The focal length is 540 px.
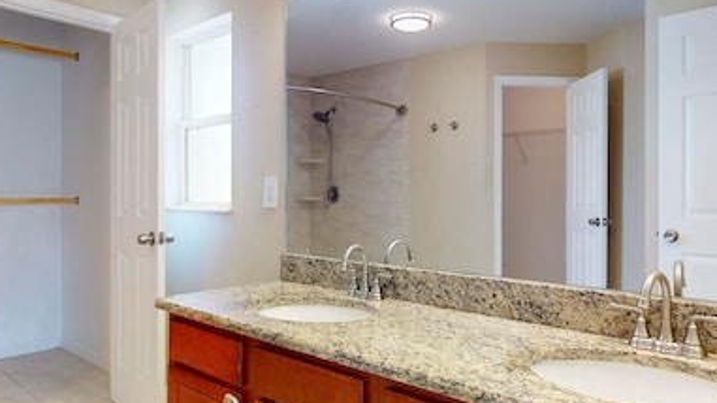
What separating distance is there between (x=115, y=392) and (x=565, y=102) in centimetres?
264

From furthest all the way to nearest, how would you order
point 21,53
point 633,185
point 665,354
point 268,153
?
point 21,53 > point 268,153 > point 633,185 > point 665,354

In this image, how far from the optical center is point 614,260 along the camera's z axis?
1.40m

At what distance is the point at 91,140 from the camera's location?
11.6ft

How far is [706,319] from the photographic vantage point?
116cm

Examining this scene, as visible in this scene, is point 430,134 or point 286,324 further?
point 430,134

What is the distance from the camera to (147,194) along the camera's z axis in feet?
8.23

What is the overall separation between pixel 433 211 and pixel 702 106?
83 cm

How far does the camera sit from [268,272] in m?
2.28

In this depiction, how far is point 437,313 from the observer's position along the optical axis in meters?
1.60

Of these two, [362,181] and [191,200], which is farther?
[191,200]

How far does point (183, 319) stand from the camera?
175 centimetres

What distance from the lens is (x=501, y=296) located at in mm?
1547

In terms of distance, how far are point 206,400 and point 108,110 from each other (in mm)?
2334

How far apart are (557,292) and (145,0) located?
2.73m

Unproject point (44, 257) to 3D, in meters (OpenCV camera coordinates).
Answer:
(-2.18, 0.38, 3.83)

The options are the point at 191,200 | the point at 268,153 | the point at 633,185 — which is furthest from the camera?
the point at 191,200

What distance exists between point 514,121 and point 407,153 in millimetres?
415

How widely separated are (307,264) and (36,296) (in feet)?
8.75

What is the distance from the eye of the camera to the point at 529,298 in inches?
58.3

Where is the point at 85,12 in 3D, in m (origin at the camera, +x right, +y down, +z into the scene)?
(-1.40, -0.98, 2.81)

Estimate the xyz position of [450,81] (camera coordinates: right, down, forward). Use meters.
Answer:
(0.31, -0.40, 1.80)

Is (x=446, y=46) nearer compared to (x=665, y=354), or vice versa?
(x=665, y=354)
